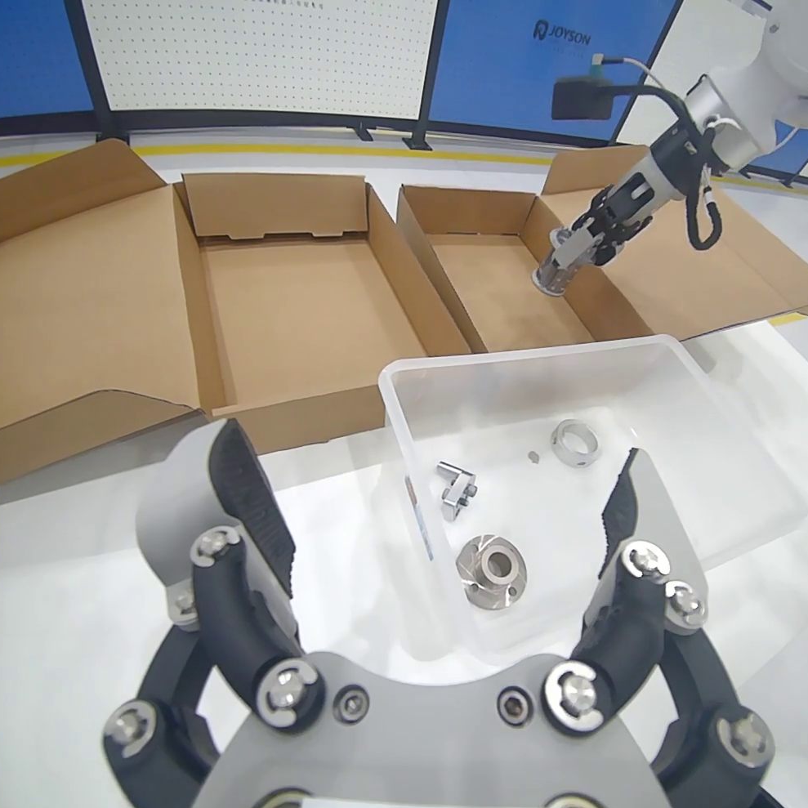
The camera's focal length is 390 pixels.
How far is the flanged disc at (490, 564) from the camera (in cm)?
29.1
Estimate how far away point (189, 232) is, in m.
0.416
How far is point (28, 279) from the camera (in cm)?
33.4
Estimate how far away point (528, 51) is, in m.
1.655
